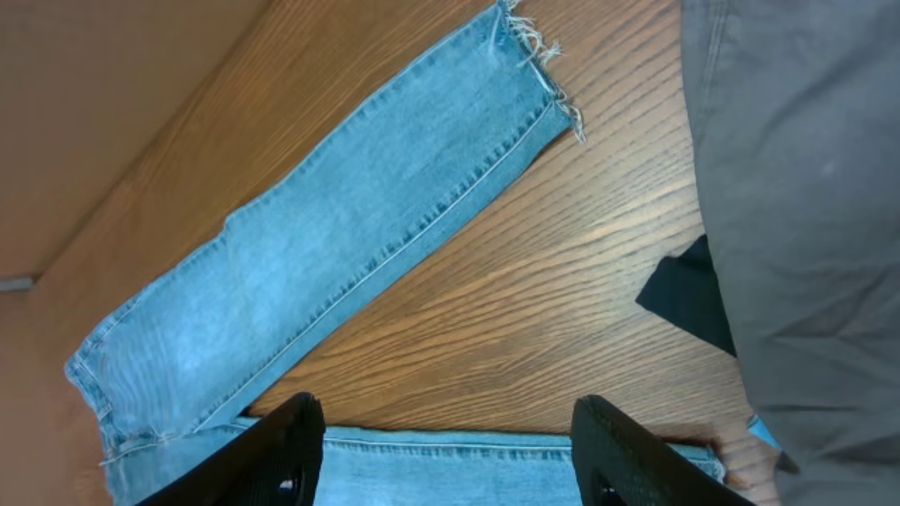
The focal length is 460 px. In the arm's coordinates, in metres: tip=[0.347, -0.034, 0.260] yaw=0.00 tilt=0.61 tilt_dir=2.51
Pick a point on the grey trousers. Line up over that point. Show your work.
Grey trousers: pixel (792, 61)
Going straight down, the gripper lands at: (630, 272)
Offset right in the image ≈ 0.086 m
Offset up in the image ≈ 0.132 m
Image right, in the arm's axes = (cos(yaw), sin(yaw)) = (cos(0.00), sin(0.00)) = (1.000, 0.000)
Image up, in the arm's axes = (-sin(yaw), cos(yaw)) = (0.000, 1.000)
Move = offset right × image right + offset up × image up = 0.086 × (1.000, 0.000) + 0.132 × (0.000, 1.000) = (0.086, 0.132) m
Target = tip + move = (0.347, -0.034) + (0.086, 0.132) = (0.433, 0.098) m
Length of the move = √(0.086² + 0.132²) = 0.158 m
Lined up already (within 0.02 m)? 0.158 ≥ 0.02, so no
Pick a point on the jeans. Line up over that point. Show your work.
Jeans: pixel (439, 141)
Going straight down, the gripper lands at: (630, 272)
Offset right in the image ≈ -0.162 m
Offset up in the image ≈ 0.104 m
Image right, in the arm's axes = (cos(yaw), sin(yaw)) = (cos(0.00), sin(0.00)) = (1.000, 0.000)
Image up, in the arm's axes = (-sin(yaw), cos(yaw)) = (0.000, 1.000)
Move = offset right × image right + offset up × image up = -0.162 × (1.000, 0.000) + 0.104 × (0.000, 1.000) = (-0.162, 0.104) m
Target = tip + move = (0.347, -0.034) + (-0.162, 0.104) = (0.185, 0.070) m
Length of the move = √((-0.162)² + 0.104²) = 0.193 m
Lined up already (within 0.02 m)? 0.193 ≥ 0.02, so no
